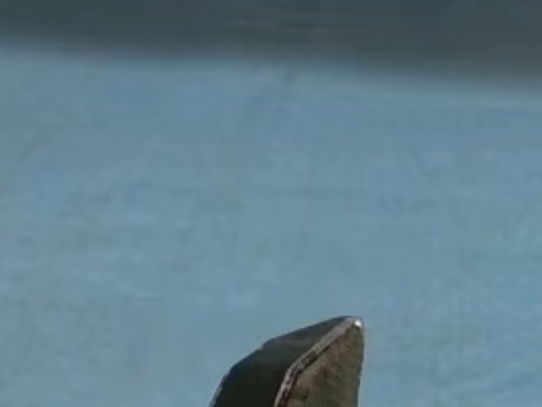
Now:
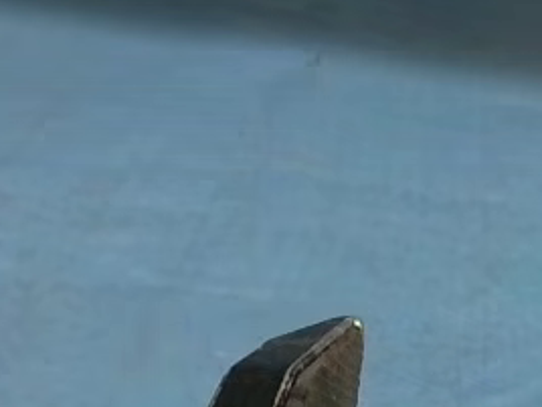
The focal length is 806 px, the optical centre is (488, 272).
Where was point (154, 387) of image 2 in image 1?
[145, 391]
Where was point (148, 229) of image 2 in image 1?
[134, 245]
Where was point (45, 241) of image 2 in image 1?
[36, 263]
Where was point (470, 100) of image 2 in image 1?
[442, 104]
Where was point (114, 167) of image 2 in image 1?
[99, 189]
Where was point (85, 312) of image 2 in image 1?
[77, 326]
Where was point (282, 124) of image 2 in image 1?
[260, 139]
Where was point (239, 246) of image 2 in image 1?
[222, 255]
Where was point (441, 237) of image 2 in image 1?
[417, 236]
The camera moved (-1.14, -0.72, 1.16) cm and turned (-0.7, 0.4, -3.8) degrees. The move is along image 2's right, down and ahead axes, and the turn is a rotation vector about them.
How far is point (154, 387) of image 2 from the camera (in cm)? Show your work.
In image 1: (145, 391)
Lens distortion: small
Corrected for the turn = (145, 391) rotated by (0.7, -0.4, 3.8) degrees = (132, 358)
Parallax in y = 358 - 387 = -29 px
Pixels from centre = 358 - 272 = 86 px
Depth = (focal length * move down - pixels from centre * move ahead) / parallax = (806 * (-0.72) - 86 * 1.16) / (-29) = (-580.32 - 99.76) / (-29) = -680.08 / (-29) = 23.5 cm
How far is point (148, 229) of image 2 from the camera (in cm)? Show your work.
In image 1: (134, 245)
Lens distortion: small
Corrected for the turn = (134, 245) rotated by (0.7, -0.4, 3.8) degrees = (130, 211)
Parallax in x = 130 - 148 = -18 px
Pixels from centre = 130 - 488 = -358 px
Depth = (focal length * move right - pixels from centre * move ahead) / parallax = (806 * (-1.14) - (-358) * 1.16) / (-18) = (-918.84 - (-415.28)) / (-18) = -503.56 / (-18) = 28.0 cm
